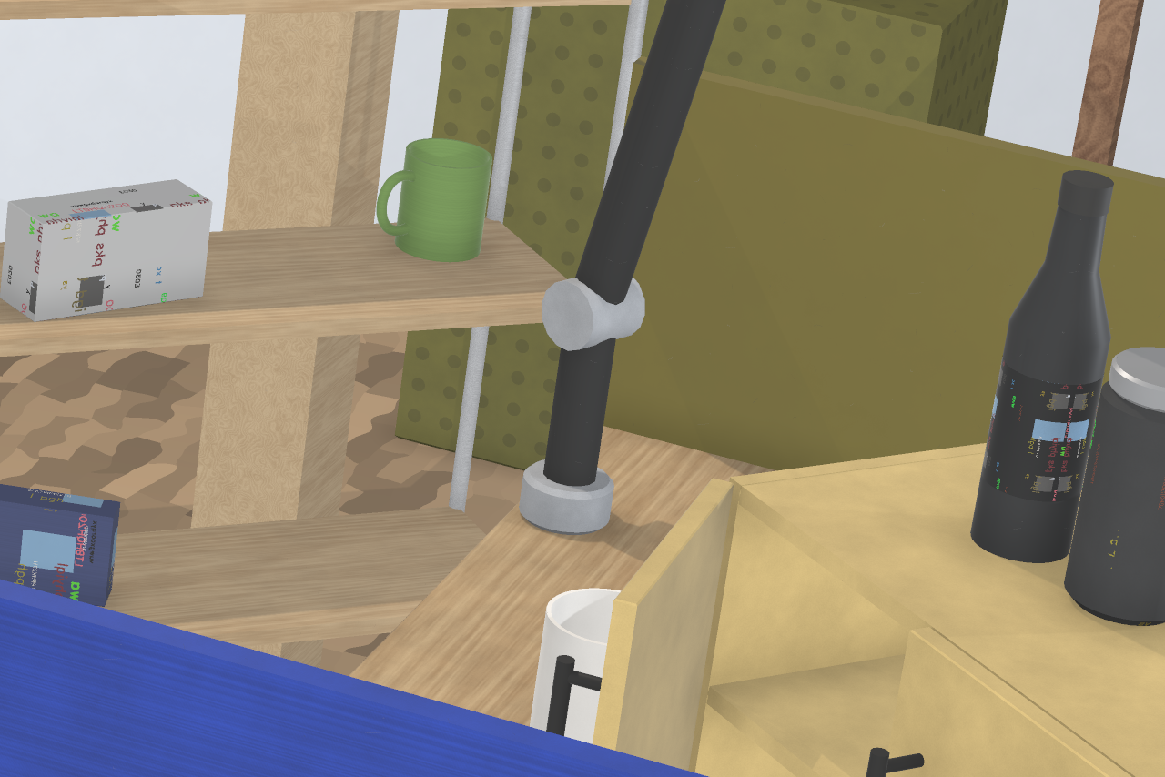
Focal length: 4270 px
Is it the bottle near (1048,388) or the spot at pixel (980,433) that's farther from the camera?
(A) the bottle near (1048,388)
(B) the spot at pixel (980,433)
B
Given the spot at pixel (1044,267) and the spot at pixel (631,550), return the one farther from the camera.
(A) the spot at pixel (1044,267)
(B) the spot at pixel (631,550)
B
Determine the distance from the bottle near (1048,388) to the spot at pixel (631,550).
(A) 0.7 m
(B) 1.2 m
A
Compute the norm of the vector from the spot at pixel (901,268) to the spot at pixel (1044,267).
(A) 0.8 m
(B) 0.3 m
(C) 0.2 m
A
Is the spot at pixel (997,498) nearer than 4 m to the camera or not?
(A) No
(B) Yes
B
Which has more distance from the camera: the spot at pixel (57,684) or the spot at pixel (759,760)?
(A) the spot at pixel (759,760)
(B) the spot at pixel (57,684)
A
